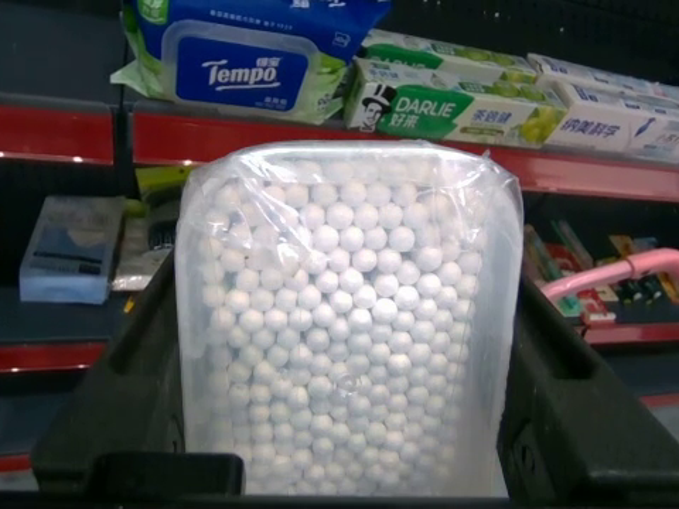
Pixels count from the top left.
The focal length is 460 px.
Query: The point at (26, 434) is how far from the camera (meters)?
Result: 0.875 m
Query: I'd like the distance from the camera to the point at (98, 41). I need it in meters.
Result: 0.406 m
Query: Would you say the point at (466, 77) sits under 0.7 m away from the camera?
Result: Yes
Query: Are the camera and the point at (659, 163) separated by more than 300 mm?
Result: Yes
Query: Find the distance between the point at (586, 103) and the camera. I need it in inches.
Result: 19.7 in
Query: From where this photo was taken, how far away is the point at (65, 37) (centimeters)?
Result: 39.6 cm
